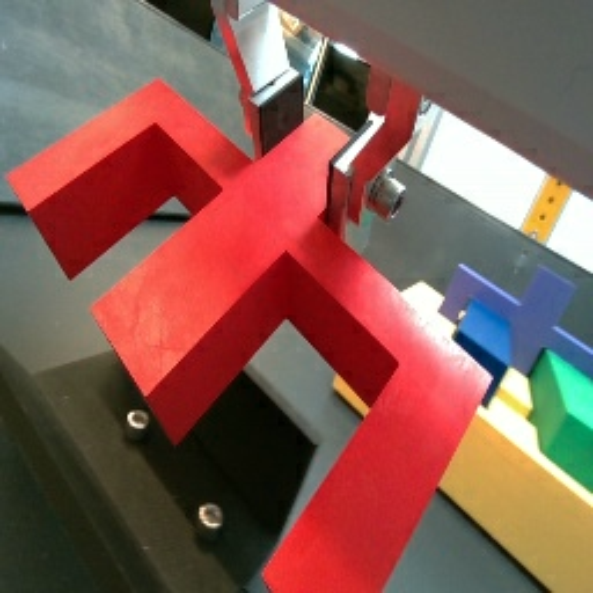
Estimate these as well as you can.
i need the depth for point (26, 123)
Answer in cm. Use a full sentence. The range from the camera to point (26, 123) is 28.9 cm.
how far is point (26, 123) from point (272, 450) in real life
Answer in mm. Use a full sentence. Between point (272, 450) and point (26, 123), the distance is 288 mm.
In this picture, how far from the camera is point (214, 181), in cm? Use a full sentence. In camera coordinates, point (214, 181) has a depth of 12.8 cm.
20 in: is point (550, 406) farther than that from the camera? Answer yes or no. No
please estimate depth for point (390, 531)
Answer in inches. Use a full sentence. Point (390, 531) appears at a camera distance of 3.0 in.
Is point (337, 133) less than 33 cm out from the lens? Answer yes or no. Yes
